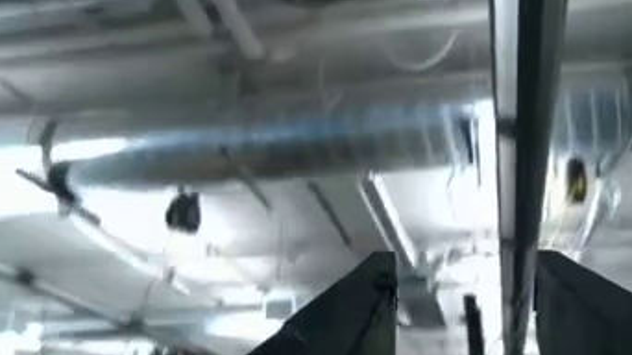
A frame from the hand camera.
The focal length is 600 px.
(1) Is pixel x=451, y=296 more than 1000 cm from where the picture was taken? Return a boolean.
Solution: False
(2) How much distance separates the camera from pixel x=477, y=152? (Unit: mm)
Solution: 2894 mm.
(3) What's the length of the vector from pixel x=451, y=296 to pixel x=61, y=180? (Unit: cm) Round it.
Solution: 320 cm.
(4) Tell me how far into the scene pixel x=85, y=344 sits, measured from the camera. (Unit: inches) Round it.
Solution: 232 in.
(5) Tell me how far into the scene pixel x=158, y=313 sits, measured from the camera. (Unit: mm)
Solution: 5825 mm.
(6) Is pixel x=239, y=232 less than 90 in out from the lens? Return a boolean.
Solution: False
